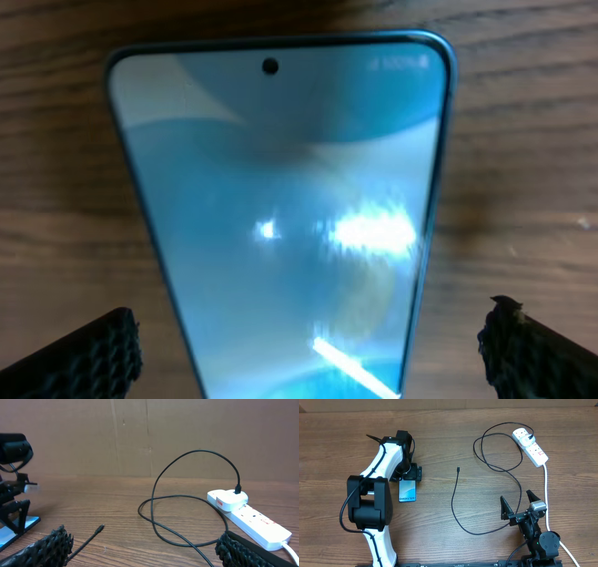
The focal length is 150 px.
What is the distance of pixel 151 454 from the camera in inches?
24.49

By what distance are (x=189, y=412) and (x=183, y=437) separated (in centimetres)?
8.8

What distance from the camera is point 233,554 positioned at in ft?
0.27

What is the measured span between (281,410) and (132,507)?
1.789ft

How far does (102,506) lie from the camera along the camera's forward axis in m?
0.47

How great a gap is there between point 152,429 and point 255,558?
568mm

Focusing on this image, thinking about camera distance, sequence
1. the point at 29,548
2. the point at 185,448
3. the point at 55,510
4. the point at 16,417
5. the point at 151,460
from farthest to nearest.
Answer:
the point at 16,417
the point at 151,460
the point at 185,448
the point at 55,510
the point at 29,548

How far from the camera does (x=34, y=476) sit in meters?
0.80

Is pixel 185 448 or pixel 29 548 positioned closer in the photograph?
pixel 29 548

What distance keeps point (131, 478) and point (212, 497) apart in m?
0.35

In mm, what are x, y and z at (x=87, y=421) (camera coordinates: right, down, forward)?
(-255, -256, 635)

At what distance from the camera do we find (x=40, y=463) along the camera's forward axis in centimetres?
79.0

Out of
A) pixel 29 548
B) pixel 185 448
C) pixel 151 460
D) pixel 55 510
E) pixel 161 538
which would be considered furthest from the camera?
pixel 151 460

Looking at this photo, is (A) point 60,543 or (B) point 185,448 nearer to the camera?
(A) point 60,543

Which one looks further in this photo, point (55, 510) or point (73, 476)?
point (73, 476)

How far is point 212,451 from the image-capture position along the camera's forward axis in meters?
0.51

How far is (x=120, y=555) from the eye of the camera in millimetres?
306

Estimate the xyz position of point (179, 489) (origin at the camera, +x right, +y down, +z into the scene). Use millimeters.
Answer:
(113, 26, 536)

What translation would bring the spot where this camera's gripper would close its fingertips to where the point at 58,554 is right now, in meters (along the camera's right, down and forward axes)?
(-0.047, 0.003, -0.015)

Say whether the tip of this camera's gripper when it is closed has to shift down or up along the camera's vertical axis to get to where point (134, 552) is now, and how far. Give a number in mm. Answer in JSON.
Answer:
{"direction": "down", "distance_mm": 109}

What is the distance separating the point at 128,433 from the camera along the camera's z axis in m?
0.61

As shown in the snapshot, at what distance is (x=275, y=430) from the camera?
0.49m

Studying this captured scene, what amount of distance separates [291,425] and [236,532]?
40.7 centimetres

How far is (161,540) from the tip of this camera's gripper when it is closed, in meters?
0.26

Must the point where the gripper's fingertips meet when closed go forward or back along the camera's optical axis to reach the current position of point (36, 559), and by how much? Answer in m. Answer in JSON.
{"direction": "back", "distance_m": 0.031}

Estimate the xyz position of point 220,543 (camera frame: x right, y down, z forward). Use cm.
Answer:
(4.7, 4.0, 9.8)

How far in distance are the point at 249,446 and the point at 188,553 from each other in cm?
44.2
